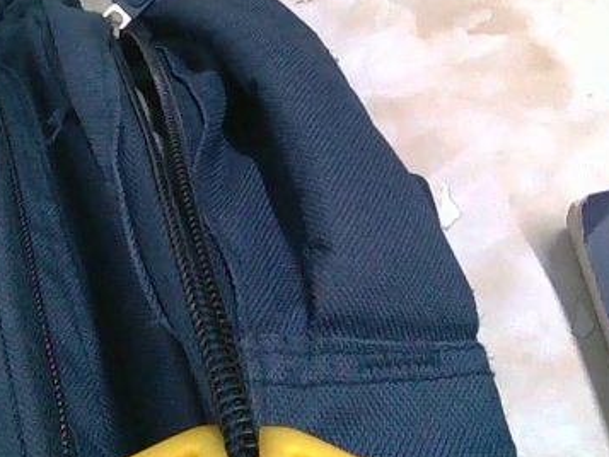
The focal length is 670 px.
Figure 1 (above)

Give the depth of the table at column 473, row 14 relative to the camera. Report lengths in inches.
10.1 in
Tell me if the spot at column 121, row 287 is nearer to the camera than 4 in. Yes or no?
No
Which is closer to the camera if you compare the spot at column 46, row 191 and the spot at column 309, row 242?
The spot at column 309, row 242
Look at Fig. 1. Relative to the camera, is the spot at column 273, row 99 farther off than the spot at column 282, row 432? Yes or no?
Yes
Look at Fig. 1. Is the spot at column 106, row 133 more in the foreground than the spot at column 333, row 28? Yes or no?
Yes
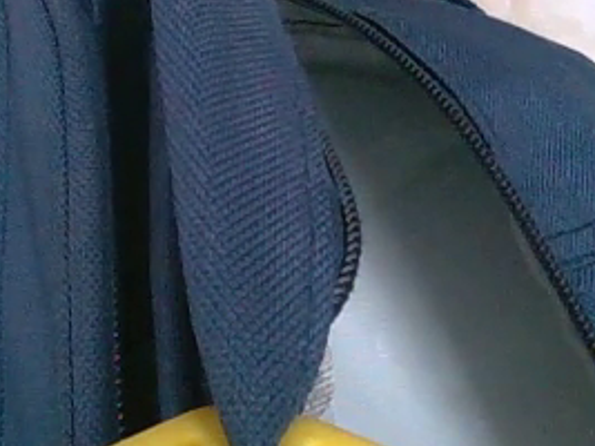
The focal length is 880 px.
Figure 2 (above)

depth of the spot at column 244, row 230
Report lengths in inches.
3.6 in
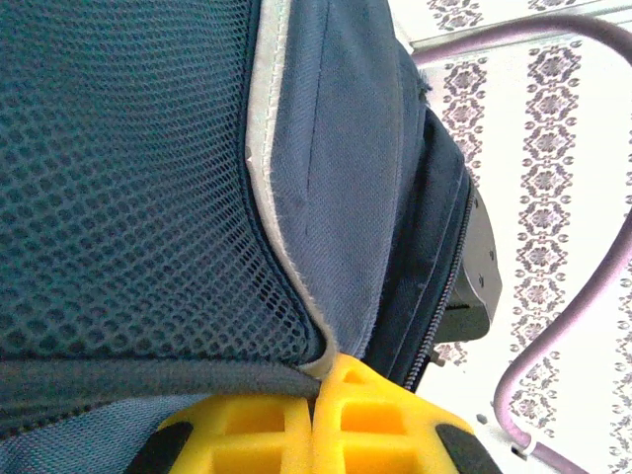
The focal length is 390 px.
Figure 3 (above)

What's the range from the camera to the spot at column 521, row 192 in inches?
24.4 in
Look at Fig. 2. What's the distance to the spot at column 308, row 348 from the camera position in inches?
3.5 in
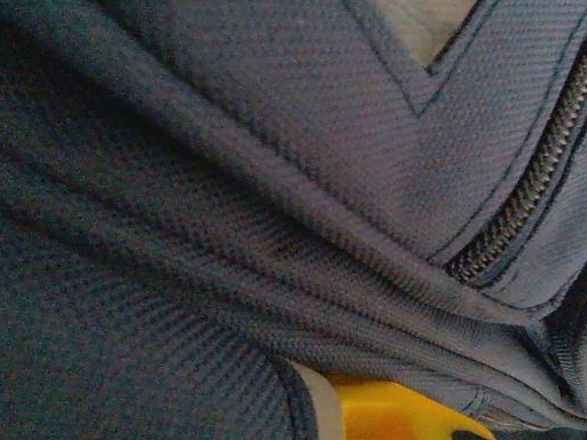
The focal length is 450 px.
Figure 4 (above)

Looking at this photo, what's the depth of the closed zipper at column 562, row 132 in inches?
3.3 in
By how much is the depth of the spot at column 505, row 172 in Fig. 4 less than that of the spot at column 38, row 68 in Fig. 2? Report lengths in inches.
2.7 in
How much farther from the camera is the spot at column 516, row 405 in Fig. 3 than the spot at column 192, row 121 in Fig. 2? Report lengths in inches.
20.2 in
